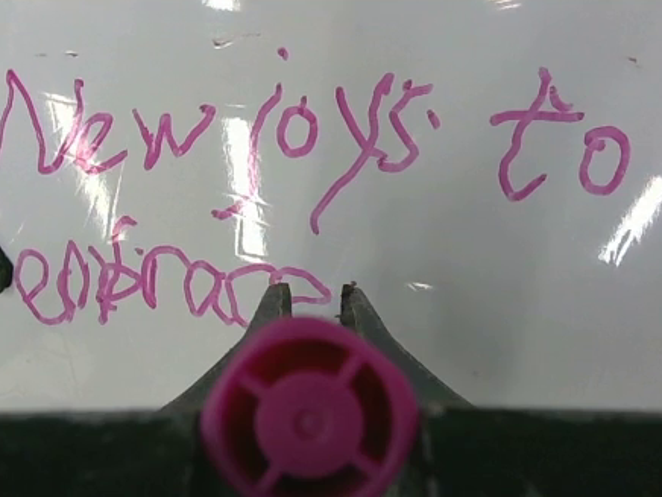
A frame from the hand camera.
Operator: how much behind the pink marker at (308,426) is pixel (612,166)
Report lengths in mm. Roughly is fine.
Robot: 108 millimetres.
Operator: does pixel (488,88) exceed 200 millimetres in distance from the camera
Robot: No.
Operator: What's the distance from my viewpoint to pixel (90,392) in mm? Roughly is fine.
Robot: 234 millimetres.
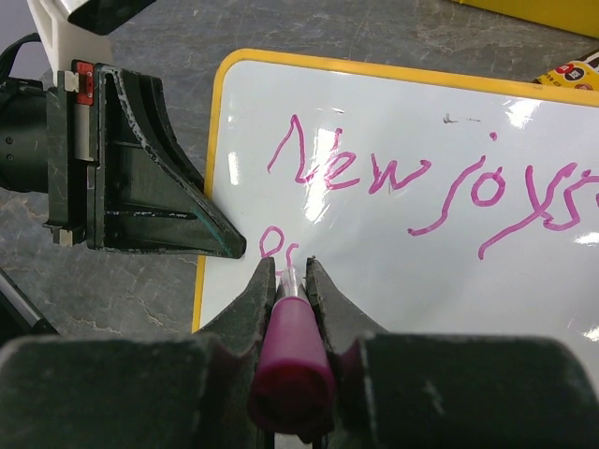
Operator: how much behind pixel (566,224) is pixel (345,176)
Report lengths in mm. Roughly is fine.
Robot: 37 millimetres.
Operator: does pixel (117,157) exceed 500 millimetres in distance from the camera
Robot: No.
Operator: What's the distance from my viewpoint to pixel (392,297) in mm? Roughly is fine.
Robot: 194 millimetres.
